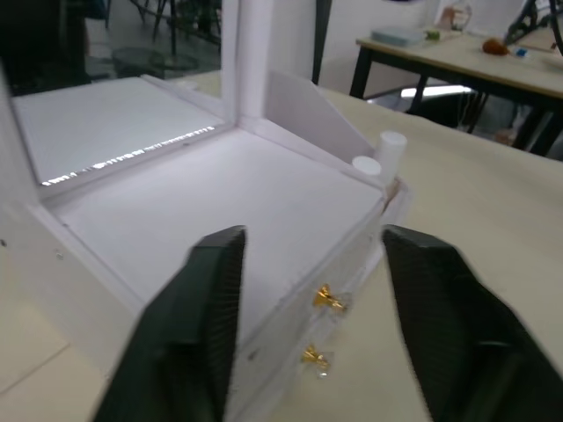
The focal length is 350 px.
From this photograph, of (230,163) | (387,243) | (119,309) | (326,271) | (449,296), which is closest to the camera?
(449,296)

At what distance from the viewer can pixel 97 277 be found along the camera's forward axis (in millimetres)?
136

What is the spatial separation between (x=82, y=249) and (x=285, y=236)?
91 millimetres

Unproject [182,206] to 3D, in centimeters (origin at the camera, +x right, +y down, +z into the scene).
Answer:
(-5.2, -0.1, 18.6)

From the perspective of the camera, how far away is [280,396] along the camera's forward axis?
216mm

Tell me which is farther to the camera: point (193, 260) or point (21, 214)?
point (21, 214)

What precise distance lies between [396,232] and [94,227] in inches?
5.46

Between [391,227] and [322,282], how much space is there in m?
0.08

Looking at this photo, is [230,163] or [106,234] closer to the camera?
[106,234]

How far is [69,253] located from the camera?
0.477 ft

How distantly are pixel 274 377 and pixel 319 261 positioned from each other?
73 mm

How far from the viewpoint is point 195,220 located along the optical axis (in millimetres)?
177

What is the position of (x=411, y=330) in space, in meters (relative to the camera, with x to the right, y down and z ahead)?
(0.030, 0.028, 0.079)

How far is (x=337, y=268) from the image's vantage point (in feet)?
0.60

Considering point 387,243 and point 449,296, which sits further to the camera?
point 387,243

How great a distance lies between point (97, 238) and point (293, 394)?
0.506 feet

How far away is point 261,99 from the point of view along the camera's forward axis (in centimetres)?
24.8

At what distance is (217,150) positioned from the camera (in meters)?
0.24

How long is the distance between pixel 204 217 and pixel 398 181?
0.22 metres

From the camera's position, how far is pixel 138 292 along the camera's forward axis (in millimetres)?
133

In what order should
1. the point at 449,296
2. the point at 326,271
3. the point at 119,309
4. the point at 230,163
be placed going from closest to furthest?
1. the point at 449,296
2. the point at 119,309
3. the point at 326,271
4. the point at 230,163

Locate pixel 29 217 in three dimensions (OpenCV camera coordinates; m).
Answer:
(-0.114, 0.004, 0.156)

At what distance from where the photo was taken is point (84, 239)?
0.16 metres
